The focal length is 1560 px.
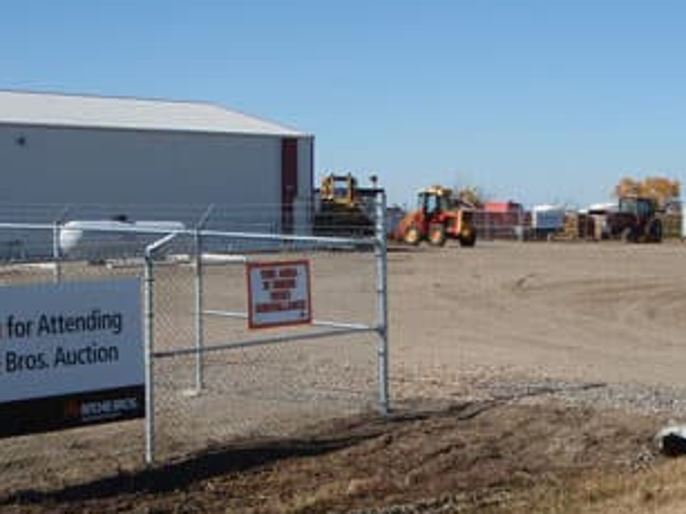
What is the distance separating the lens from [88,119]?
5581 cm

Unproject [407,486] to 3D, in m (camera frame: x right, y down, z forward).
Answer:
(0.57, 2.01, 13.63)

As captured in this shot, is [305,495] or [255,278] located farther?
[255,278]

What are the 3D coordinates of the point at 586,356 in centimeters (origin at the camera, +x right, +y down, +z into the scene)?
(352, 144, 2248)

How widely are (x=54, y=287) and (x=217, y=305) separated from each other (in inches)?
735

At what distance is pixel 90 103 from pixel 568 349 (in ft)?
130

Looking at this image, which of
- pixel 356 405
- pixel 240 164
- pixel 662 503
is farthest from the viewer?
pixel 240 164

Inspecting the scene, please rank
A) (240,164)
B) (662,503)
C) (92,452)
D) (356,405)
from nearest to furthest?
(662,503) < (92,452) < (356,405) < (240,164)

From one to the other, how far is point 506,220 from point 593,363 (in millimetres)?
52154

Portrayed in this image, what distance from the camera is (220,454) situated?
14552mm

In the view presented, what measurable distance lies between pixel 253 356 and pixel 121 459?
7296mm

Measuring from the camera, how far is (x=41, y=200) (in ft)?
173

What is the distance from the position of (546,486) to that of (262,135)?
152 ft

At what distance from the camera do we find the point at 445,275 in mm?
41588

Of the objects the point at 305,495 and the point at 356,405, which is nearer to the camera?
the point at 305,495

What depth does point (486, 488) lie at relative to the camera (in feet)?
44.9

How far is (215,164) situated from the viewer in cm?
5796

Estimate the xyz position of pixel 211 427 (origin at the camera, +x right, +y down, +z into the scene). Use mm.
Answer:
(-1341, 1739, 15824)

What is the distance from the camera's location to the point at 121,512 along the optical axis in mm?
12469

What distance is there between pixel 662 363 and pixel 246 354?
19.0 feet

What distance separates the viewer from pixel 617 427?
16.0 m

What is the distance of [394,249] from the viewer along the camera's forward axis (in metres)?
56.3
